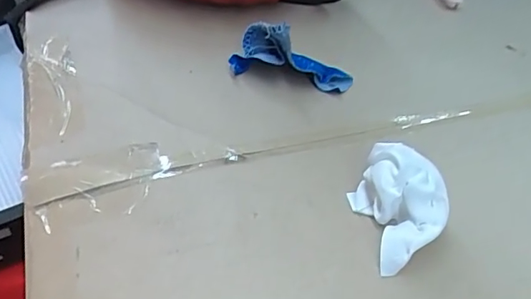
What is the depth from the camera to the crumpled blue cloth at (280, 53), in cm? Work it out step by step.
Opposite edges: (228, 58), (353, 80)
Actual size across the view ≈ 9.5 cm
Size in the image = √((353 − 228)² + (80 − 58)²) = 127 px
Focal length ≈ 510 px
Distance = focal length × actual size / size in the image = 510 × 9.5 / 127 = 38.1 cm
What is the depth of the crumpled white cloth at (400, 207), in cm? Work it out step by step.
Opposite edges: (375, 144), (421, 248)
Actual size across the view ≈ 6.1 cm
Size in the image = √((421 − 375)² + (248 − 144)²) = 114 px
Distance = focal length × actual size / size in the image = 510 × 6.1 / 114 = 27.3 cm
